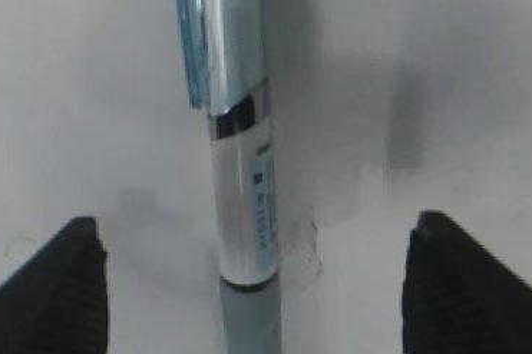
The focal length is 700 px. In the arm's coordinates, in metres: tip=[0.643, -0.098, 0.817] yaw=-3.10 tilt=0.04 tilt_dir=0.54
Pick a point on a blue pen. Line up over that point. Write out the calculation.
Blue pen: pixel (234, 116)
Going straight down, the gripper lands at: (252, 192)
Error right in the picture ≈ -0.003 m
Error up in the picture ≈ 0.015 m
Picture right, in the arm's axes = (cos(yaw), sin(yaw)) = (cos(-3.10), sin(-3.10)) = (-0.999, -0.042)
Picture up, in the arm's axes = (-sin(yaw), cos(yaw)) = (0.042, -0.999)
Move = error right * picture right + error up * picture up = -0.003 * (-0.999, -0.042) + 0.015 * (0.042, -0.999) = (0.004, -0.015) m
Goal = tip + move = (0.643, -0.098) + (0.004, -0.015) = (0.647, -0.113) m
Length of the move = sqrt(0.004^2 + (-0.015)^2) = 0.016 m
Lined up to begin with (within 0.02 m)? 0.016 < 0.02, so yes
